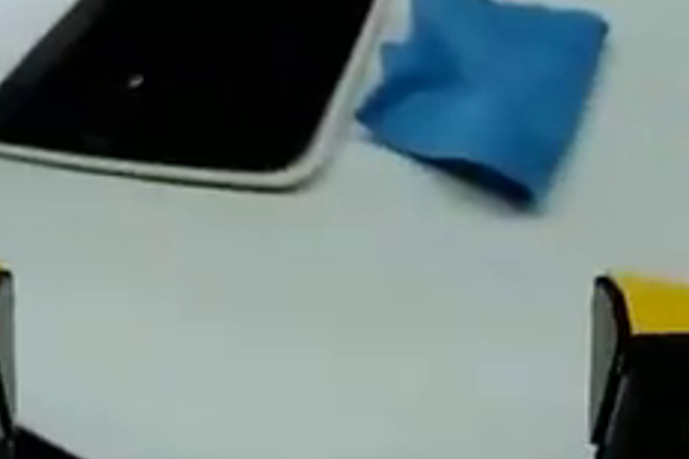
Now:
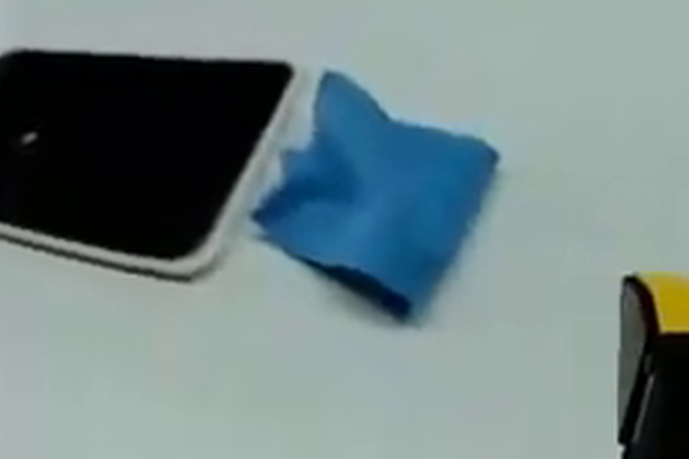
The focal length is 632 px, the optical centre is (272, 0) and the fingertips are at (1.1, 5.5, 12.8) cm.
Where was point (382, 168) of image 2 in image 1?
[488, 52]
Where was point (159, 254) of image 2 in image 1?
[261, 168]
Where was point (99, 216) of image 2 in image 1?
[198, 138]
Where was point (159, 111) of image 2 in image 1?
[251, 24]
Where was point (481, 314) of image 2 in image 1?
[605, 198]
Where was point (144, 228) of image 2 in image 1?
[245, 143]
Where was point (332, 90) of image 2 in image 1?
out of view
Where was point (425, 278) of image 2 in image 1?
[543, 163]
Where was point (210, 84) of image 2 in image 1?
out of view
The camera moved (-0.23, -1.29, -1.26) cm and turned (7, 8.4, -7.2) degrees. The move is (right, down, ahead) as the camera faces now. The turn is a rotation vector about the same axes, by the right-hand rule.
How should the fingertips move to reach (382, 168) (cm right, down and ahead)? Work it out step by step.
In image 1: (488, 52)
Lens distortion: too large to triangulate
Depth by eye ≈ 25.4 cm
Right of the camera ≈ 4.6 cm
Down from the camera ≈ 7.0 cm
Offset = (right, down, depth) - fingertips = (4.6, 7.0, 25.4) - (1.1, 5.5, 12.8) = (3.5, 1.5, 12.6) cm
If I closed now, would that point be between the fingertips? no
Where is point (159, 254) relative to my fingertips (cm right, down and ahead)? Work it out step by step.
In image 1: (261, 168)
Lens distortion: too large to triangulate
Depth by eye ≈ 24.1 cm
Right of the camera ≈ -4.6 cm
Down from the camera ≈ 10.4 cm
Offset = (right, down, depth) - fingertips = (-4.6, 10.4, 24.1) - (1.1, 5.5, 12.8) = (-5.7, 4.9, 11.3) cm
If I closed now, would that point be between the fingertips? no
